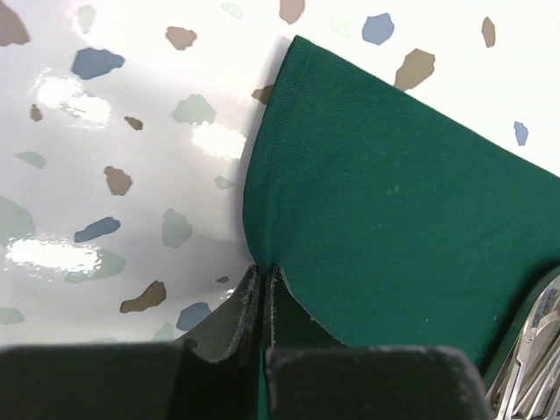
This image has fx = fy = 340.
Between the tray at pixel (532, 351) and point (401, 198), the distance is 148 mm.
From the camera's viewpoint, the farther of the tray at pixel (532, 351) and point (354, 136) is the tray at pixel (532, 351).
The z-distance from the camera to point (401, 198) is 162 mm.
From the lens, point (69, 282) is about 128 mm away.
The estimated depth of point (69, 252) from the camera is 126 mm.
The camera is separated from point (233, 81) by 129 mm.
